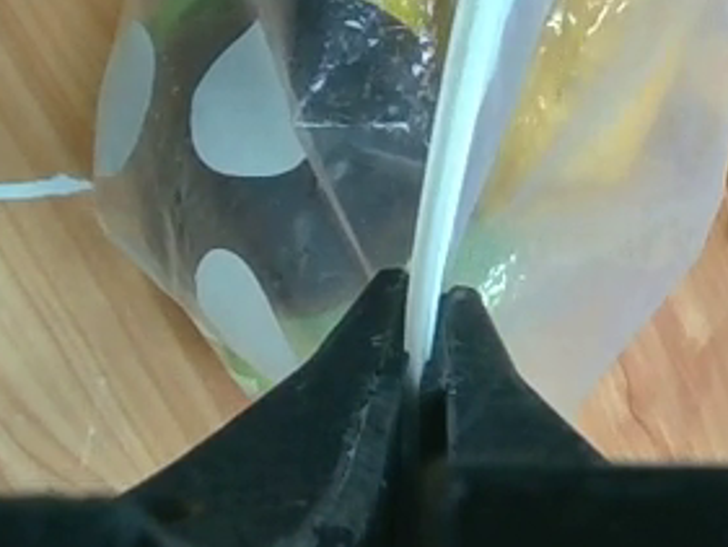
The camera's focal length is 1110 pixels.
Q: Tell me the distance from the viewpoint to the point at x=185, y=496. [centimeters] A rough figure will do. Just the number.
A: 8
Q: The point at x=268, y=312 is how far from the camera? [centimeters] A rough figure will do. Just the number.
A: 20
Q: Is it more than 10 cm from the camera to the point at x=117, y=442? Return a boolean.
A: true
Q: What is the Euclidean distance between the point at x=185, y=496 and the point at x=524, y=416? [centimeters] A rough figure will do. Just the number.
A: 3
